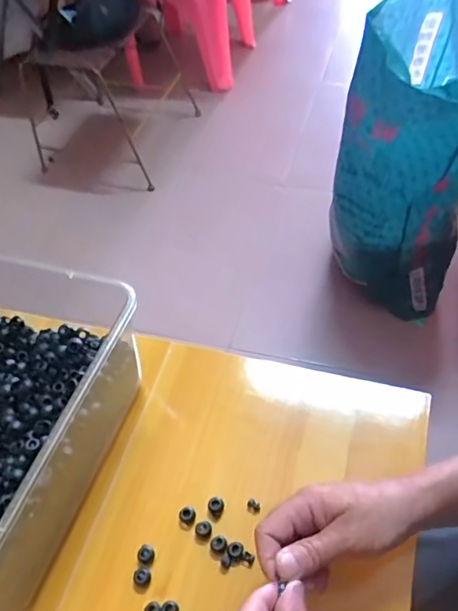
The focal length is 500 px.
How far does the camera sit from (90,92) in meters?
1.850

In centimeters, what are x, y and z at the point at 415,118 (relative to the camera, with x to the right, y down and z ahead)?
(28.6, -28.4, 78.6)

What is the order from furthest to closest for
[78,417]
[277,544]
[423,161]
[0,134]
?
[0,134], [423,161], [78,417], [277,544]

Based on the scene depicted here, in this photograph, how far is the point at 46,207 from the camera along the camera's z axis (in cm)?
159.1

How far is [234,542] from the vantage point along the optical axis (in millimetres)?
444

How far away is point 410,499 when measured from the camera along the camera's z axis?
1.183 feet

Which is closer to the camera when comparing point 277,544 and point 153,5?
point 277,544

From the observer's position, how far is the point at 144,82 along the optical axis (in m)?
1.773

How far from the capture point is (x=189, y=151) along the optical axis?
1746 millimetres

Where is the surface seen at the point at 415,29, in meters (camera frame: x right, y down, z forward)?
(0.327, -0.476, 0.909)

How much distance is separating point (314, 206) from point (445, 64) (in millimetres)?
577

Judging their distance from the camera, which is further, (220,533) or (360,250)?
(360,250)

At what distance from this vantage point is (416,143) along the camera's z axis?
3.119 feet

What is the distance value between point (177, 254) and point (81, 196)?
358 millimetres

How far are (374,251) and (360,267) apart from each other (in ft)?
0.202

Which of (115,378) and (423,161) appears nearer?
(115,378)

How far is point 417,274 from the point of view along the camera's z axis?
3.718ft

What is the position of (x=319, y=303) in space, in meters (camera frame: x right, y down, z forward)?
(0.329, -0.003, 1.816)

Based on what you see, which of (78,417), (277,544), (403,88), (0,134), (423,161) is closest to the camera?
(277,544)

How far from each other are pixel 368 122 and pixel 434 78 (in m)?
0.232

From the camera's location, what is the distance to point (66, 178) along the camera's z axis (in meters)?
1.660

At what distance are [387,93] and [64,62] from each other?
3.349 feet

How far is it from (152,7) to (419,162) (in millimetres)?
1248
